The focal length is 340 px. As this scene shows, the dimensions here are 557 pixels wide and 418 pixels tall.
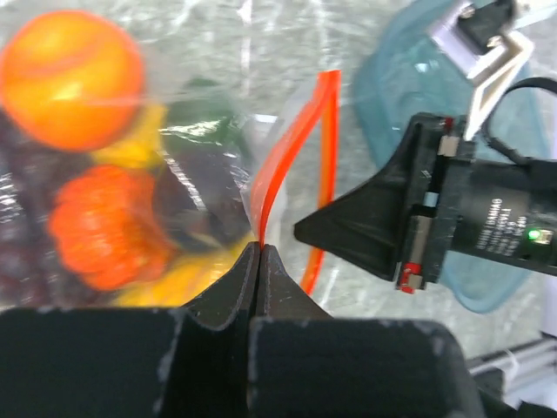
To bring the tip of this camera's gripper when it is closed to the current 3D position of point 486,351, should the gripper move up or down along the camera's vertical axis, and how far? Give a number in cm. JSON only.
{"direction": "down", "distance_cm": 21.0}

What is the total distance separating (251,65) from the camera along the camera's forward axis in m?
0.336

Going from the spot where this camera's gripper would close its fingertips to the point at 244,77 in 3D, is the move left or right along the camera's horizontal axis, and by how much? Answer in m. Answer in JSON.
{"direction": "left", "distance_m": 0.026}

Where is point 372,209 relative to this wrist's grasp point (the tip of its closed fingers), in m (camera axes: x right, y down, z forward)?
(0.066, -0.019, 0.065)

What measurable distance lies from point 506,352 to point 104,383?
2.350 ft

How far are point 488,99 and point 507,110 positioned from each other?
0.464 meters

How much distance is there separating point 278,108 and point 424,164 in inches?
8.00

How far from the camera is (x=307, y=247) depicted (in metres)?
0.376

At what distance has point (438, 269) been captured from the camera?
0.605 feet

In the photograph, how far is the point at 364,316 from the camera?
1.374 ft

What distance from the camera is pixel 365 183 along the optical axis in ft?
0.708

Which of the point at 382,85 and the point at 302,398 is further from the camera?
the point at 382,85

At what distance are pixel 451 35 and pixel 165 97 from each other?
0.224m

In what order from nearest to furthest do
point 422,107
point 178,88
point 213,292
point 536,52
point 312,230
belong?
1. point 213,292
2. point 312,230
3. point 178,88
4. point 422,107
5. point 536,52

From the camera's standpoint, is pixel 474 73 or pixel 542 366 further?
pixel 542 366

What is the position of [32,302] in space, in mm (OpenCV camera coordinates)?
(-226, 84, 311)

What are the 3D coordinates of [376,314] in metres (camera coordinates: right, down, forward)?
(0.125, 0.130, 0.428)

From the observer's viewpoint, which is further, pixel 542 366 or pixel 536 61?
pixel 542 366

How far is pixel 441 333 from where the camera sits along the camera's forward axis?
0.033 m

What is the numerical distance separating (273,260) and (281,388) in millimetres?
91

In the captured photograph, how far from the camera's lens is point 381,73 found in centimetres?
31.7

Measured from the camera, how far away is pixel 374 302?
42.5 cm

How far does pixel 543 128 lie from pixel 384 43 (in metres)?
0.463

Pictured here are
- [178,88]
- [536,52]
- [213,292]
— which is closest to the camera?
[213,292]

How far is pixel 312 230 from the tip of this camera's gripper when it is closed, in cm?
10.0

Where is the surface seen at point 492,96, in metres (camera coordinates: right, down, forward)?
(0.107, -0.057, 0.168)

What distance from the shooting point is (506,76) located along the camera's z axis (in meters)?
0.164
